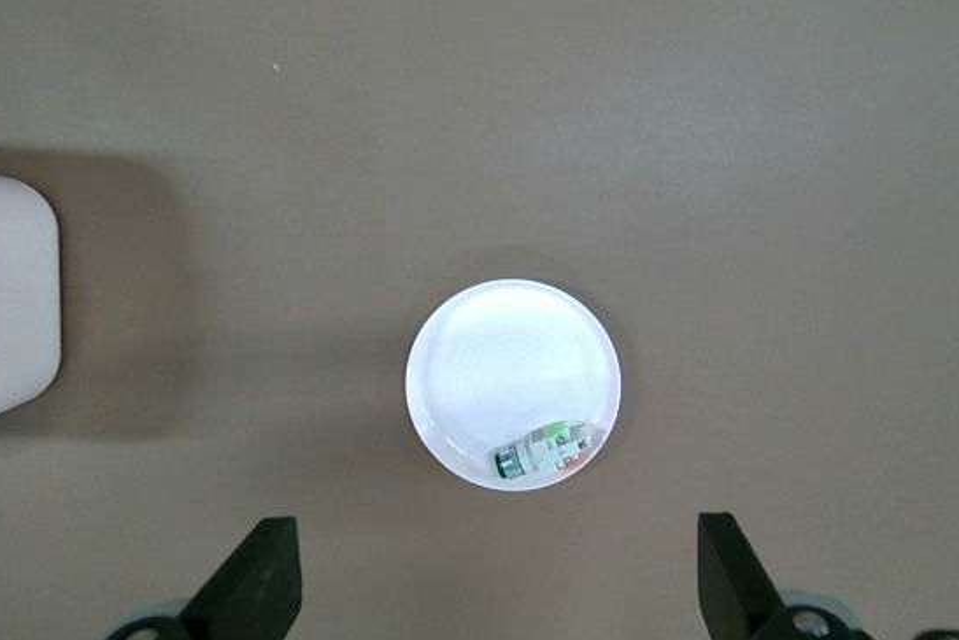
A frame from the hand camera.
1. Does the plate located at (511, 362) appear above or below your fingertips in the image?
In the image, the plate located at (511, 362) is above the fingertips.
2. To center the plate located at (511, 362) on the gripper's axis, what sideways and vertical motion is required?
Move 1.4 centimetres left and 6.0 centimetres down.
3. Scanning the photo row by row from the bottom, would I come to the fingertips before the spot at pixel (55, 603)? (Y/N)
N.
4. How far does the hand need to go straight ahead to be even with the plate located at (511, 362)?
42.4 centimetres in the pointing direction.
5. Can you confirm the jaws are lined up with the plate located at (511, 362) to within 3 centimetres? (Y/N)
N
